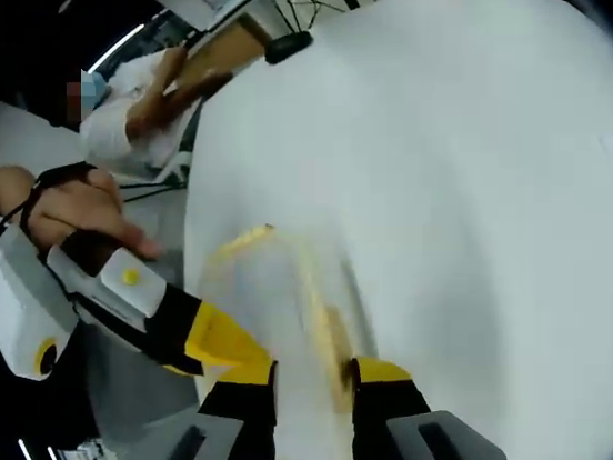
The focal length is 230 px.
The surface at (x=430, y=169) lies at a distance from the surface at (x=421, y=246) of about 68 mm.
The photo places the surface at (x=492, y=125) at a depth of 153 mm.
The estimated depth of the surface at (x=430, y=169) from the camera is 178 mm.
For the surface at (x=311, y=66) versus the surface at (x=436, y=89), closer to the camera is the surface at (x=436, y=89).
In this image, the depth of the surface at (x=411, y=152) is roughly 191 mm.
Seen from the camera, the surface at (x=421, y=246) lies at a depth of 168 mm.
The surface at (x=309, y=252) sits 218 mm from the camera.
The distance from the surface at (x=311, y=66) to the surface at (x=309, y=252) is 293 mm.
